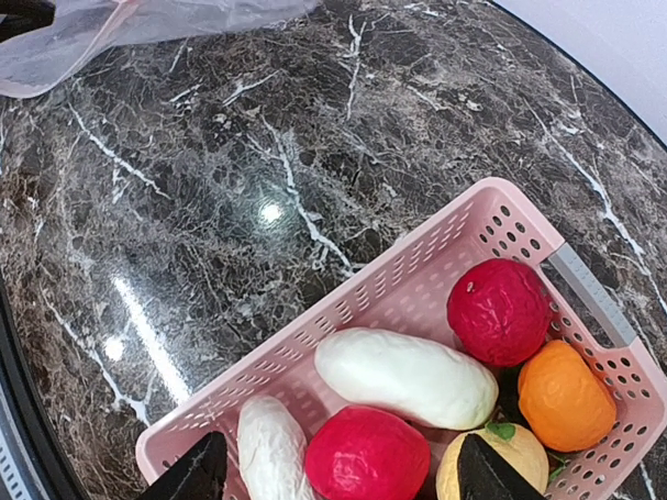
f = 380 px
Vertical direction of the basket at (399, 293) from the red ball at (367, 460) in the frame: up
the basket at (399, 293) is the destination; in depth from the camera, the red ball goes farther
